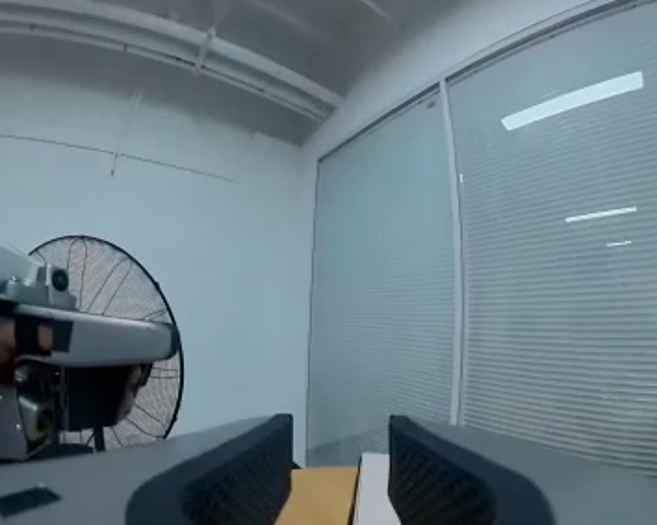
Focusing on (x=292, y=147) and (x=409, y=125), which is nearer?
(x=409, y=125)

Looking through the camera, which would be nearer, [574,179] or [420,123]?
[574,179]

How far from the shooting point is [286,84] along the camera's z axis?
1.861 m

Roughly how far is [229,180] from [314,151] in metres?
0.721

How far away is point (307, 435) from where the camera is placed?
1811 millimetres

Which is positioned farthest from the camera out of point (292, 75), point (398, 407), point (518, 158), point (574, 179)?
point (292, 75)

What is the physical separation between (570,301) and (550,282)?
0.303 feet

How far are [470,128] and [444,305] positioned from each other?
793 mm

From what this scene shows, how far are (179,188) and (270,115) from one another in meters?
1.051

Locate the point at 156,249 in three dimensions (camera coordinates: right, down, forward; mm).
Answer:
(-1091, -86, 1630)

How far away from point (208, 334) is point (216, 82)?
6.545 feet

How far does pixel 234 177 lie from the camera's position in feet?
6.579

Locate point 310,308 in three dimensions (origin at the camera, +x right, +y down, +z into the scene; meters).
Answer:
(-0.126, 0.332, 1.977)

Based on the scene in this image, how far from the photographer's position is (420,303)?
1.231 m

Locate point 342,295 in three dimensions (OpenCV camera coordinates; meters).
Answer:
(0.085, 0.205, 1.699)

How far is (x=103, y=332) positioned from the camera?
0.467 feet

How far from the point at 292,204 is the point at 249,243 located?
49.9cm

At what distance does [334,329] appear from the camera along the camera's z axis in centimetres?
172.3

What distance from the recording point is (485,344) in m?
0.945

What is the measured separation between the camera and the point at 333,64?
7.088 ft

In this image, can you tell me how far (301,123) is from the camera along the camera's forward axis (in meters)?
2.432

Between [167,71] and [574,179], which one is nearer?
[574,179]

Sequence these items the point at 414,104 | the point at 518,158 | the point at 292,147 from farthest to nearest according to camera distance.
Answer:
the point at 292,147 → the point at 414,104 → the point at 518,158
